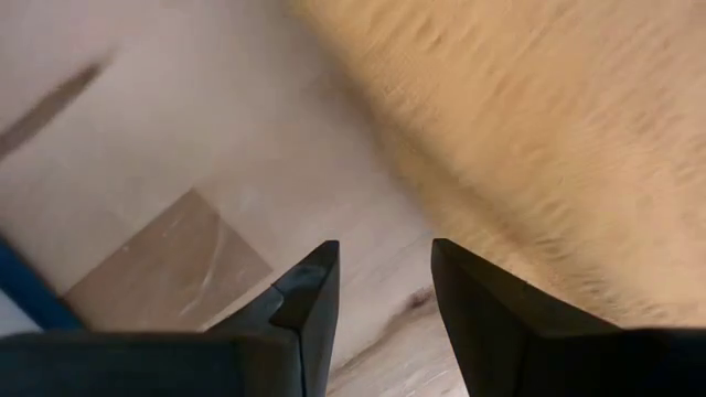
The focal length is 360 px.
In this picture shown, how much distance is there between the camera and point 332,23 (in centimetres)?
11.3

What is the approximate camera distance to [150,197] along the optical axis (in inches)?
4.98

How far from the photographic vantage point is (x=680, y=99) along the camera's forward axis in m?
0.130

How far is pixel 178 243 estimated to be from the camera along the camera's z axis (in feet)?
0.436

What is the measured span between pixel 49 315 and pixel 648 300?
24.9 cm

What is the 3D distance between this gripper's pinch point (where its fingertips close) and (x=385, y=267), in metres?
0.036

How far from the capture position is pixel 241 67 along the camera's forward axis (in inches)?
4.53

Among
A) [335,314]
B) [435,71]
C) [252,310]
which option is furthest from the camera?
[435,71]

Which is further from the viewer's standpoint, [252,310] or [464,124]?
[464,124]

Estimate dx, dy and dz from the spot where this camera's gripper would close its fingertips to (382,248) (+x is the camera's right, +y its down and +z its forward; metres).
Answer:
(0.001, 0.001, 0.032)

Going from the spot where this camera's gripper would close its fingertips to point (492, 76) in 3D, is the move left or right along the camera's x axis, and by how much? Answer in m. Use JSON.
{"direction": "right", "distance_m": 0.037}

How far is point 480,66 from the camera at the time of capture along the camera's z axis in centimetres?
12.1

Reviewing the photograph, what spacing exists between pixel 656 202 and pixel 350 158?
126mm

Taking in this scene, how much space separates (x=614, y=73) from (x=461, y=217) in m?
0.073

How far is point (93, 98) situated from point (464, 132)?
12.5 centimetres

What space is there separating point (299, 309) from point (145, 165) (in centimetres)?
9.1

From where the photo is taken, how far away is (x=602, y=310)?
0.160 m

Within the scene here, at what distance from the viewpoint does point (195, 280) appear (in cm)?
13.9

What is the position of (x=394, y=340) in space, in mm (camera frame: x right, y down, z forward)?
(18, 61, 156)

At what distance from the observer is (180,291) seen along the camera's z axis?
0.140 meters

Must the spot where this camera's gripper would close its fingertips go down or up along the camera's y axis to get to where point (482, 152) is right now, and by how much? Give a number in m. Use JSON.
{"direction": "up", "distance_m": 0.036}

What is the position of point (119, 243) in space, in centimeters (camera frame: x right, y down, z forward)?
(-8.6, 1.6, 13.1)

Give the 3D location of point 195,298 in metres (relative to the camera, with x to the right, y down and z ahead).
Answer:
(-0.062, 0.039, 0.141)

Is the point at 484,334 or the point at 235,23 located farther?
the point at 235,23

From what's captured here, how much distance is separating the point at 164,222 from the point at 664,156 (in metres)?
0.191

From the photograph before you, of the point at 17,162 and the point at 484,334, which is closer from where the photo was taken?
the point at 484,334

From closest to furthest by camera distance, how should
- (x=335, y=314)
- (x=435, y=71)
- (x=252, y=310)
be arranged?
(x=252, y=310), (x=335, y=314), (x=435, y=71)
